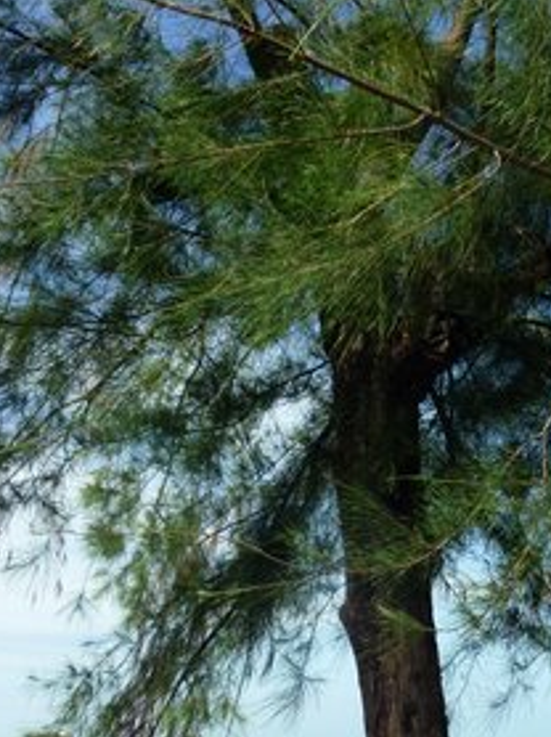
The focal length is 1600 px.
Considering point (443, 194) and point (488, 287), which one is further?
point (488, 287)

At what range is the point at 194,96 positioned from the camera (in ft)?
9.08

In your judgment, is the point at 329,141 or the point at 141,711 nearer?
the point at 329,141

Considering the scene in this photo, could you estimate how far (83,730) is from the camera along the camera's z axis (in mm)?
3341

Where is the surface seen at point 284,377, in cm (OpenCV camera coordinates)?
(2, 2, 321)

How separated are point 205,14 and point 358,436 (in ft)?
2.83

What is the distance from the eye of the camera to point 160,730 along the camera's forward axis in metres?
3.21

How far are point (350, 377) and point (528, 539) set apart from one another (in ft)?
2.38

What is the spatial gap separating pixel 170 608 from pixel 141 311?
1.97ft

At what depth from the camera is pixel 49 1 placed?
2.88 meters

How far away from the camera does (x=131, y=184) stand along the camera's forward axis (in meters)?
2.82

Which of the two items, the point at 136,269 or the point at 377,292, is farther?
the point at 136,269

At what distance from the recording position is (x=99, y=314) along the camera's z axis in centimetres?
302

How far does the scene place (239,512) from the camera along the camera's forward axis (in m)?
3.19

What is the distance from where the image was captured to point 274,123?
2728mm

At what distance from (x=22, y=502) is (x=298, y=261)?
3.30ft

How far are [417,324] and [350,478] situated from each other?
1.02 ft

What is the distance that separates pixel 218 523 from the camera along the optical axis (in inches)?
123

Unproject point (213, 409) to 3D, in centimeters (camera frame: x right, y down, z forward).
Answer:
(-12, 8, 312)

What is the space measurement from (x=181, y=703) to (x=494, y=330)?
3.20 ft

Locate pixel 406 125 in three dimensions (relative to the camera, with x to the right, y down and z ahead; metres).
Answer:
(0.20, -0.36, 2.41)
